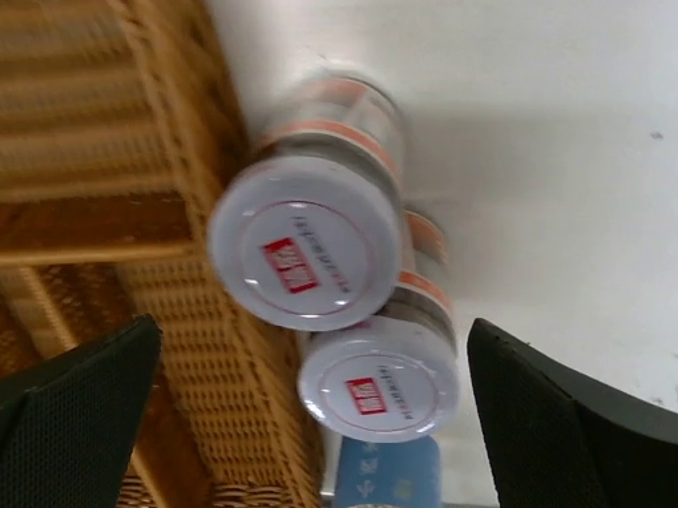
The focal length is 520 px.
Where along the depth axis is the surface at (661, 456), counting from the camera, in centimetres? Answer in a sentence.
The distance between the lens and the surface at (661, 456) is 6.1 centimetres.
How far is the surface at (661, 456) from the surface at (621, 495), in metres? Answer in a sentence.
The distance of the surface at (661, 456) from the surface at (621, 495) is about 0.012 metres.
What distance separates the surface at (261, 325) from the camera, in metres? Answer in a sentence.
In this image, the depth of the surface at (261, 325) is roughly 0.232 metres.
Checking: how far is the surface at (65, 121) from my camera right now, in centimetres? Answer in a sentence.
From where the picture was taken, the surface at (65, 121) is about 24.0 centimetres away.
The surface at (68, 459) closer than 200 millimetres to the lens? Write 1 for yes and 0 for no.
1
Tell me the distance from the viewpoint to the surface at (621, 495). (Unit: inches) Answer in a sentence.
The camera is separated from the surface at (621, 495) by 2.7 inches.
